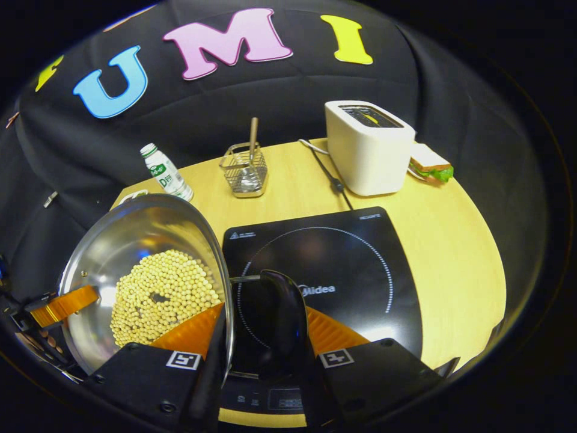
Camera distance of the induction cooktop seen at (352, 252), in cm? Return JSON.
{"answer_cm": 25.5}
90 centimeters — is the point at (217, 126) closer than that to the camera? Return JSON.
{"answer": true}
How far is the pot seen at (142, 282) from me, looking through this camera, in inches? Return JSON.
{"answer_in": 6.6}
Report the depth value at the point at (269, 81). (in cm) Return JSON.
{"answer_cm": 48.9}
